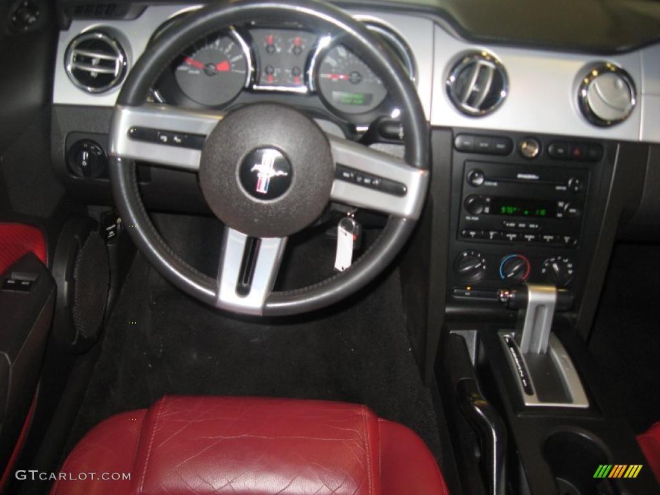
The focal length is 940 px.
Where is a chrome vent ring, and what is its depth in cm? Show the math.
Pixel: (477, 84)
Edges: (467, 114), (488, 53)
Span in the image = √((488 − 467)² + (114 − 53)²) = 65 px
Actual span ≈ 9.1 cm
Distance from the camera = focal length × actual span ÷ span in the image = 940 × 9.1 ÷ 65 = 131.6 cm
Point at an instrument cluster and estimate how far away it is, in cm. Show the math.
Pixel: (281, 73)
Edges: (167, 71), (414, 75)
Span in the image = √((414 − 167)² + (75 − 71)²) = 247 px
Actual span ≈ 36.2 cm
Distance from the camera = focal length × actual span ÷ span in the image = 940 × 36.2 ÷ 247 = 137.8 cm
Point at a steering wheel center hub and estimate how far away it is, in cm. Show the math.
Pixel: (267, 170)
Edges: (211, 132), (322, 210)
Span in the image = √((322 − 211)² + (210 − 132)²) = 136 px
Actual span ≈ 16.6 cm
Distance from the camera = focal length × actual span ÷ span in the image = 940 × 16.6 ÷ 136 = 114.7 cm
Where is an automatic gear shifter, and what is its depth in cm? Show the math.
Pixel: (541, 347)
Edges: (524, 283), (555, 405)
Span in the image = √((555 − 524)² + (405 − 283)²) = 126 px
Actual span ≈ 17.9 cm
Distance from the camera = focal length × actual span ÷ span in the image = 940 × 17.9 ÷ 126 = 133.5 cm
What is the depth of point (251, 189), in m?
1.15
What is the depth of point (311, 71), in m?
1.34
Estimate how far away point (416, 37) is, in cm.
133.5
